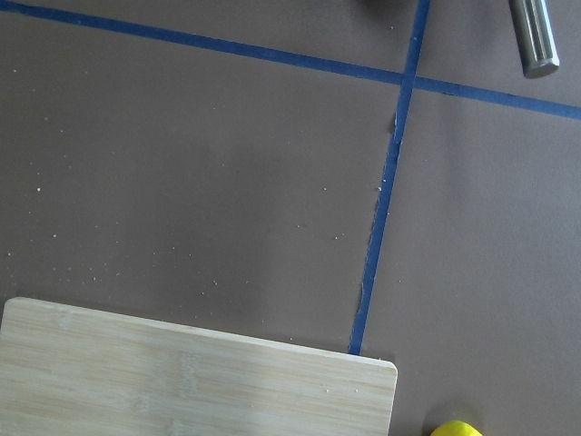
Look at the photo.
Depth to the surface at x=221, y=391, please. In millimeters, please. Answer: Approximately 354 millimeters.
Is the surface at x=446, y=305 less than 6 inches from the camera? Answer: no
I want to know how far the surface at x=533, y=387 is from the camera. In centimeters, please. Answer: Approximately 36.4 centimeters.
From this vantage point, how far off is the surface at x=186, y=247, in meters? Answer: 0.368 meters from the camera.
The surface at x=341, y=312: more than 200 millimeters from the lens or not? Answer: yes
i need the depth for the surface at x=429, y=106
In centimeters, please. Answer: About 36.5 centimeters.
